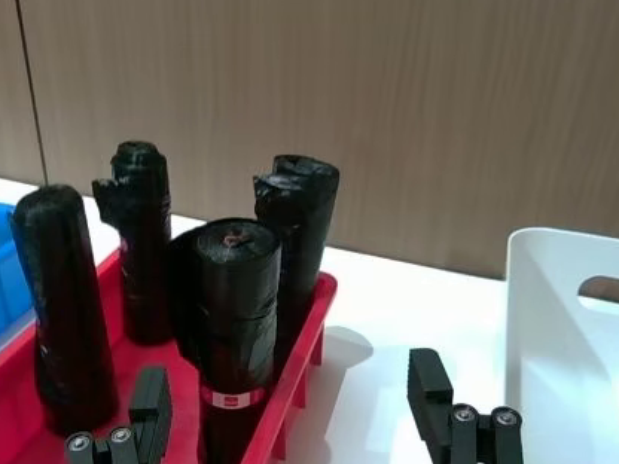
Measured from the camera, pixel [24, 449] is 14.6 in away.
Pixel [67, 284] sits 13.2 in from the camera.
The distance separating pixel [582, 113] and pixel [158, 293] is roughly 14.7 in.
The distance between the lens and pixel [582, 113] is 19.3 in.
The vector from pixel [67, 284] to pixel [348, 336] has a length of 9.6 in.
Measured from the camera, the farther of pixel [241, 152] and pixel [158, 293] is pixel [241, 152].
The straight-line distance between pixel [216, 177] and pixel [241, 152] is 1.8 in.
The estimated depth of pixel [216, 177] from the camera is 24.9 in.
